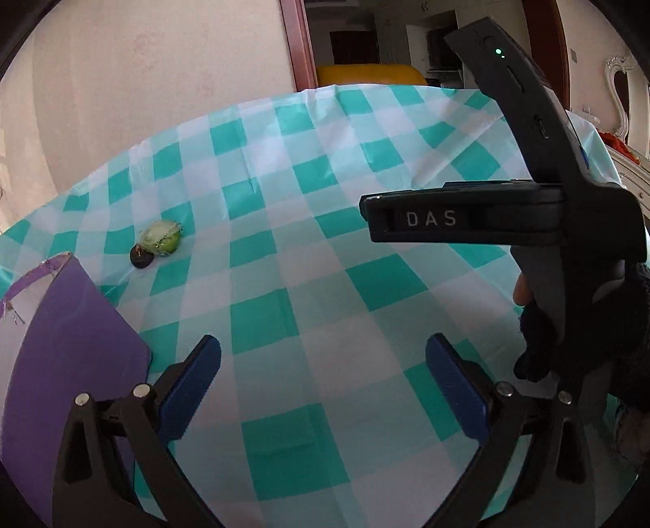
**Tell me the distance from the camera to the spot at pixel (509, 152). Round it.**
Approximately 24 cm

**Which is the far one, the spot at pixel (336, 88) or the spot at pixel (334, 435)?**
The spot at pixel (336, 88)

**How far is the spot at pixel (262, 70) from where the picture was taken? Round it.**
Approximately 56 cm

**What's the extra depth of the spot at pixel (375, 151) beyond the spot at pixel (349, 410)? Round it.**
Approximately 23 cm

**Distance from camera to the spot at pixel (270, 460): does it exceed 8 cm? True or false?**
True

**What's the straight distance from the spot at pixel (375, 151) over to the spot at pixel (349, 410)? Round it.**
Approximately 36 cm

